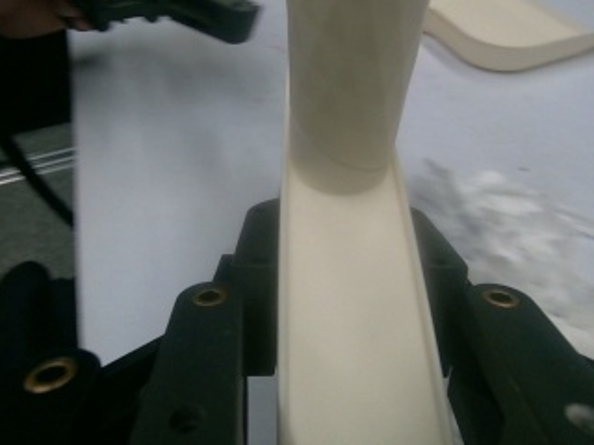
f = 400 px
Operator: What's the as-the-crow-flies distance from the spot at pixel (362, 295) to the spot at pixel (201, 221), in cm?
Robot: 13.2 cm
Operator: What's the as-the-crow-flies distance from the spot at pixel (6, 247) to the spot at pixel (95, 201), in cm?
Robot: 94.3 cm
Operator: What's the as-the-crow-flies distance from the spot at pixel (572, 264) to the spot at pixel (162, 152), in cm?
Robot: 20.8 cm
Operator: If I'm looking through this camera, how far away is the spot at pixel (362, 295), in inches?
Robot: 3.0 in
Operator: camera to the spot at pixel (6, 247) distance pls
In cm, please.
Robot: 94.6 cm
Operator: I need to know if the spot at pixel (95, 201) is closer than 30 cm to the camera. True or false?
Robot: True
